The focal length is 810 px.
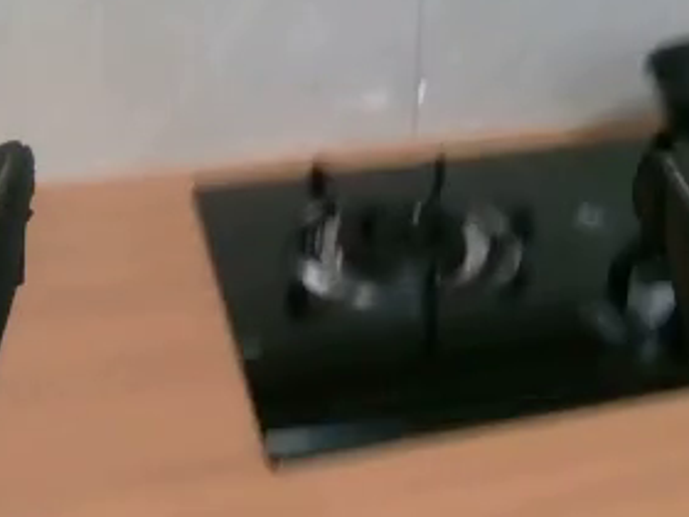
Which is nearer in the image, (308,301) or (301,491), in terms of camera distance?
(301,491)

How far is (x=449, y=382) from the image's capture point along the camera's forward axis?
1.898ft

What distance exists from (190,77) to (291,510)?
59.2cm

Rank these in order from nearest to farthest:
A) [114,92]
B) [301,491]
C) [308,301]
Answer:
1. [301,491]
2. [308,301]
3. [114,92]

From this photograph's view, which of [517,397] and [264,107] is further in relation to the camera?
[264,107]

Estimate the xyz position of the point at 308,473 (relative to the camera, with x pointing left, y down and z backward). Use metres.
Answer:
(0.023, 0.130, -0.501)

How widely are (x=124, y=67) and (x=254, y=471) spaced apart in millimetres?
559

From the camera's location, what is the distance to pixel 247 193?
80.8 centimetres

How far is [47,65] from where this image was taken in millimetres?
861

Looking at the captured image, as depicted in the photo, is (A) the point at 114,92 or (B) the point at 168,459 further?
(A) the point at 114,92

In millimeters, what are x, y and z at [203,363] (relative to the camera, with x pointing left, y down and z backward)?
(104, 75, -586)

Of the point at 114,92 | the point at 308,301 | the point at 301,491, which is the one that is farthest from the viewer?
the point at 114,92

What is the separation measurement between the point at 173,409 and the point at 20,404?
105 mm

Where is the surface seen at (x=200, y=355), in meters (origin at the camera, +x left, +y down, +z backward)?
(0.107, 0.070, -0.592)

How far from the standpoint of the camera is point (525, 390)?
0.575 metres

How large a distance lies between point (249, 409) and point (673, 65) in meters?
0.526

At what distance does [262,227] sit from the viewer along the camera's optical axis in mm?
751

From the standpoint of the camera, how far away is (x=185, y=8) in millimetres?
877

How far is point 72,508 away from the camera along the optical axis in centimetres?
46.9

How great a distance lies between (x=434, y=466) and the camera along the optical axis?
514 mm

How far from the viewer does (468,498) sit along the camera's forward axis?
1.626 ft

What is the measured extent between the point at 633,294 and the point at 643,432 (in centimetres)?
15.3

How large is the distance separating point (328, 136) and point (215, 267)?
38.0 cm
